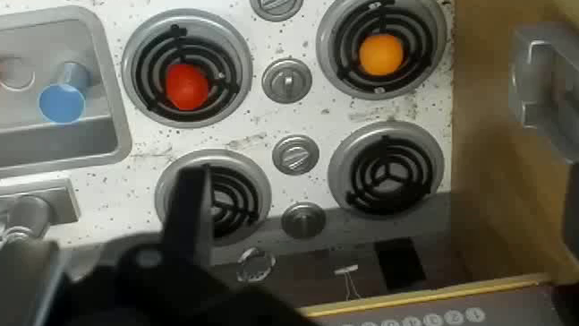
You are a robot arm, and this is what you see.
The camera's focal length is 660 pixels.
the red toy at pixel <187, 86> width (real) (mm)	47
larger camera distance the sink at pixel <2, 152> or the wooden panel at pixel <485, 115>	sink
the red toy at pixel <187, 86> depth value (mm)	652
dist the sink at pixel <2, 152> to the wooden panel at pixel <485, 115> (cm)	52.5
